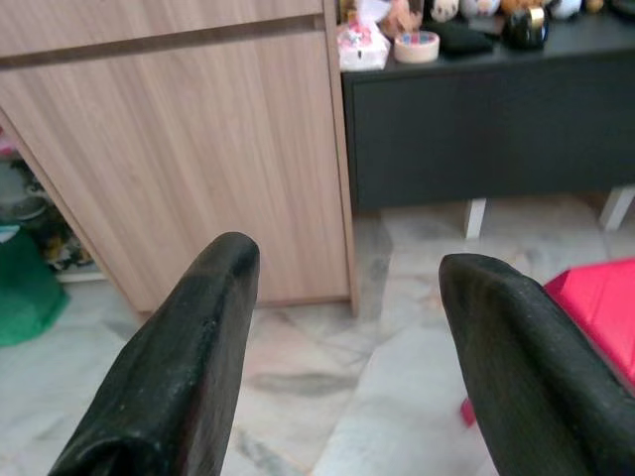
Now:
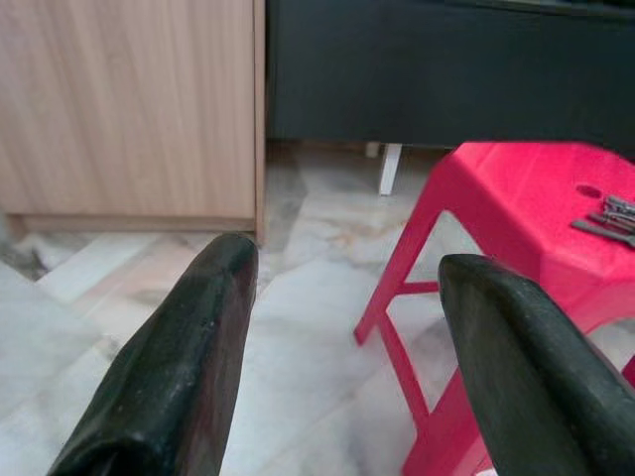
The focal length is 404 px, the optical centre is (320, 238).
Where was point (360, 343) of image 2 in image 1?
[469, 423]
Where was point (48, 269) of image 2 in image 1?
hidden
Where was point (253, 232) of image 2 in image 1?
[347, 303]
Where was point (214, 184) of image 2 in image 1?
[309, 273]
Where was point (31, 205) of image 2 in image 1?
[156, 304]
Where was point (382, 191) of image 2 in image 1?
[469, 234]
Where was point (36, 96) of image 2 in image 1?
[154, 227]
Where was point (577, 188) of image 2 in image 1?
out of view
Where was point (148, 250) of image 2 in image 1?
[255, 329]
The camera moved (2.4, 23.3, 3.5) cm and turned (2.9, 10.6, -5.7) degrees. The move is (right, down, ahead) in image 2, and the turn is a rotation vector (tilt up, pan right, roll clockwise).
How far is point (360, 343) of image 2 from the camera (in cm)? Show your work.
Match in image 1: (469, 423)
Lens distortion: small
Corrected for the turn = (469, 423) rotated by (-2.9, -10.6, 5.7) degrees = (372, 449)
Disparity in y = 449 - 343 = 106 px
Pixels from centre = 449 - 238 = 211 px
Depth = (focal length × move down - pixels from centre × move ahead) / disparity = (404 × 23.3 - 211 × 3.5) / 106 = (9413.2 - 738.5) / 106 = 8674.7 / 106 = 81.8 cm
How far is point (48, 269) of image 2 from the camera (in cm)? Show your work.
Match in image 1: hidden, so can't triangulate
Depth by eye ≈ 87.7 cm
